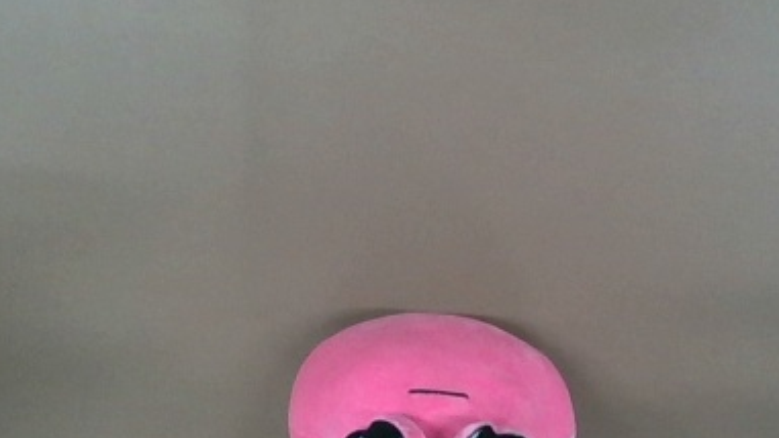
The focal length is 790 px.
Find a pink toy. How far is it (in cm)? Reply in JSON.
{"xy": [432, 424], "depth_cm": 43.6}
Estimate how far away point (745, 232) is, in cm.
55.5
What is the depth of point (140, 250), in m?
0.57
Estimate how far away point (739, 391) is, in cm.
58.3
